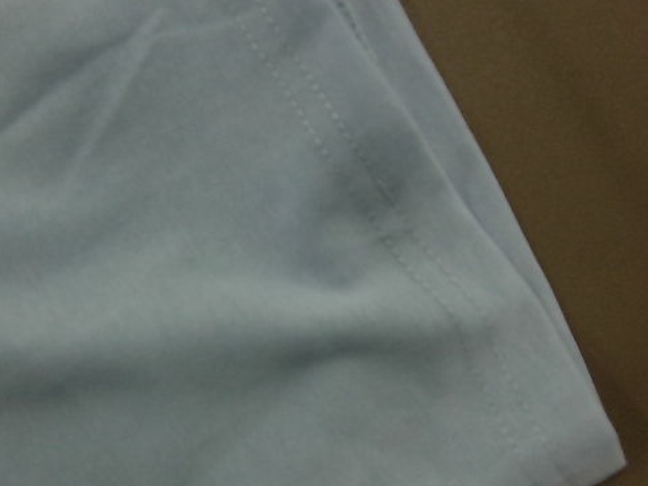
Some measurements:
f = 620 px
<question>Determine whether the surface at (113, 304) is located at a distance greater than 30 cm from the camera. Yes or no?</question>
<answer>no</answer>
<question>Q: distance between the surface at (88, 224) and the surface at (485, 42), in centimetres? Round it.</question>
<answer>10 cm</answer>
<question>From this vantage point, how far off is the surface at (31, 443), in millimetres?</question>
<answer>140 mm</answer>
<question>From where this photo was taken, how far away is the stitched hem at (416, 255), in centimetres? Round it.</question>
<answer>14 cm</answer>
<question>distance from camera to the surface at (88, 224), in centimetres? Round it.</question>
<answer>14 cm</answer>
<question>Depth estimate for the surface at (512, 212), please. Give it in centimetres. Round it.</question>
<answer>15 cm</answer>
